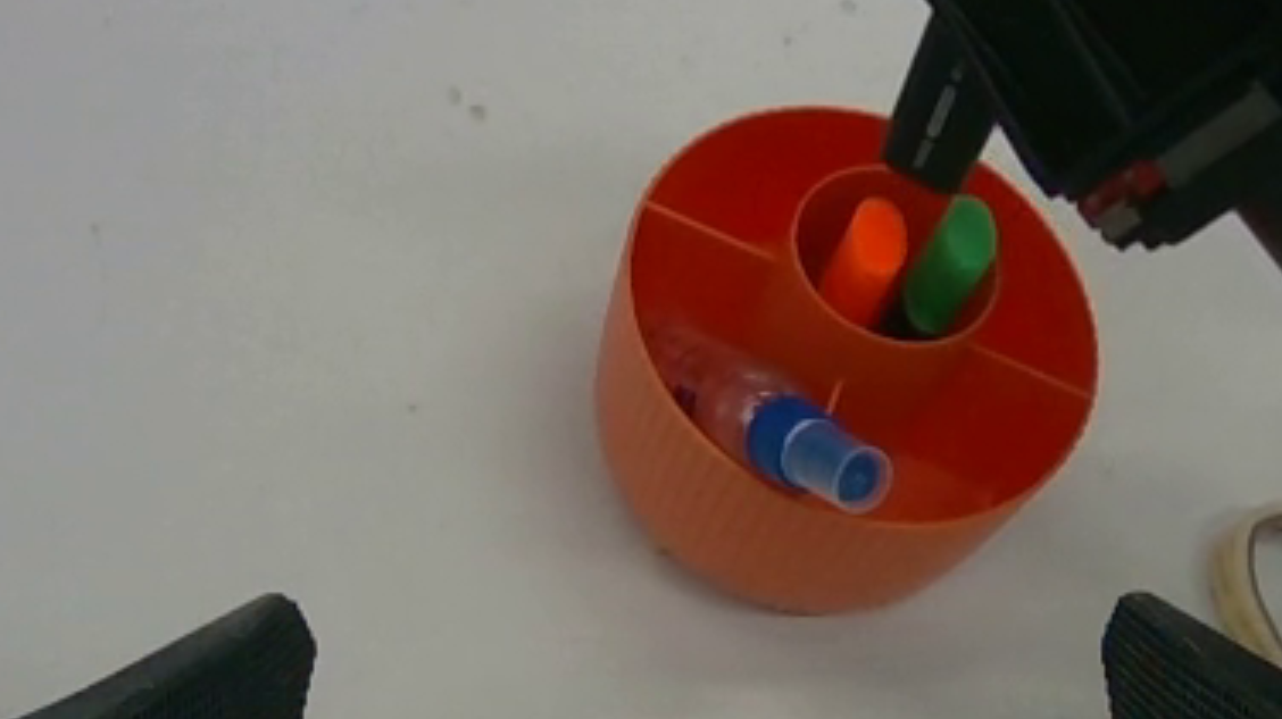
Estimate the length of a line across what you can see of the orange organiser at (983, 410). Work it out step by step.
Actual span ≈ 14.3 cm
Edge pixels: (622, 266), (1052, 474)
Span in pixels = √((1052 - 622)² + (474 - 266)²) = 478 px
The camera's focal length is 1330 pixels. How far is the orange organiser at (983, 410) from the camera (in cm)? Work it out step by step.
Depth = focal length × actual span / span in pixels = 1330 × 14.3 / 478 = 39.8 cm
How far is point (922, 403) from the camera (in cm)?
40.4
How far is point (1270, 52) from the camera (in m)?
0.263
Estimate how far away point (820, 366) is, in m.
0.374
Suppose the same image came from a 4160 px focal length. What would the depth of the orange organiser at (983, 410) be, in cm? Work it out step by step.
Depth = focal length × actual span / span in pixels = 4160 × 14.3 / 478 = 124.5 cm
